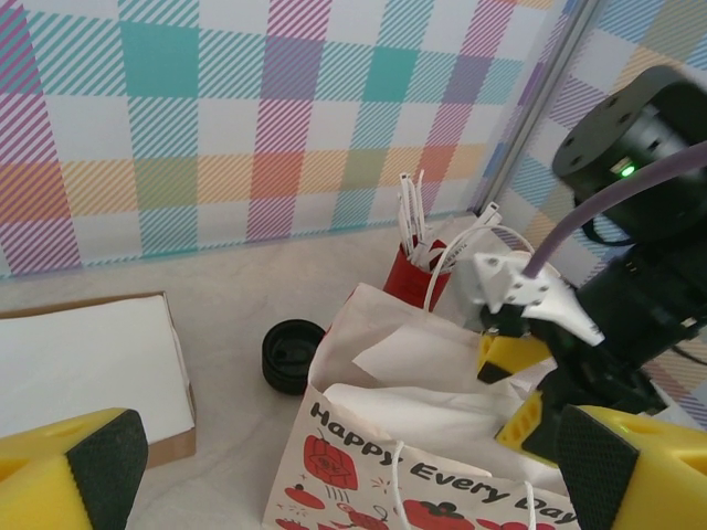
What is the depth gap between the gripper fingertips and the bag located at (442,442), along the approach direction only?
approx. 152mm

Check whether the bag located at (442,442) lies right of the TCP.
yep

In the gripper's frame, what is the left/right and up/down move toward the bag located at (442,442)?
67mm right / 173mm down

